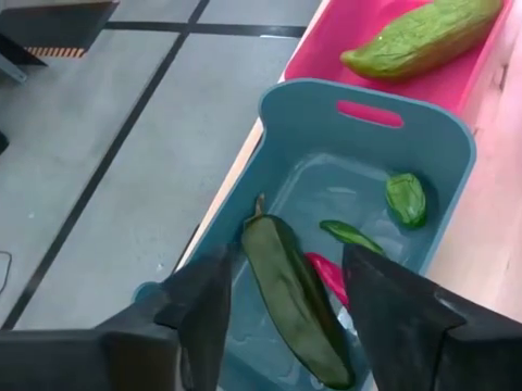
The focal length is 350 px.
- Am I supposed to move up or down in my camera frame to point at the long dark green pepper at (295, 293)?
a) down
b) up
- a
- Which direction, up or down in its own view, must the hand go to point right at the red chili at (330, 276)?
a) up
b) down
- b
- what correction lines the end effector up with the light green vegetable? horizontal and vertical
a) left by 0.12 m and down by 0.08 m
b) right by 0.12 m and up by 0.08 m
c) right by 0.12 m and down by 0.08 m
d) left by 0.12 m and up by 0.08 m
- b
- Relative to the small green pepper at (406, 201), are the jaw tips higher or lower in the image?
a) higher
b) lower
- b
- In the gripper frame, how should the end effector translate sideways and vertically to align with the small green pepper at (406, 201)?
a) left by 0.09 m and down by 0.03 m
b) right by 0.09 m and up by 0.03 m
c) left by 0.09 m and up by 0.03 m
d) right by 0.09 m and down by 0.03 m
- d
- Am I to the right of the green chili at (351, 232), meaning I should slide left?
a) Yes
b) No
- b
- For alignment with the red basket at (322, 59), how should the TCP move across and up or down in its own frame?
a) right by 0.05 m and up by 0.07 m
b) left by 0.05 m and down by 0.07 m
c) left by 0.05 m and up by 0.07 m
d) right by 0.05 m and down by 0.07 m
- a
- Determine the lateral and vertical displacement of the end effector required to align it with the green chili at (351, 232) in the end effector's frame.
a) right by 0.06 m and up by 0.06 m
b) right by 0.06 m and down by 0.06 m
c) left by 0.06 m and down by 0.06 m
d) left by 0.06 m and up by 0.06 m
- b
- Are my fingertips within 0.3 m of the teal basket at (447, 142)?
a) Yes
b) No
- a
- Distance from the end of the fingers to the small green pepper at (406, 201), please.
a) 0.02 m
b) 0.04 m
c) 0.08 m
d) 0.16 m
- d
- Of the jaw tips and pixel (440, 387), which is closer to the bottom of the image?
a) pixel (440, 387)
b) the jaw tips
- a
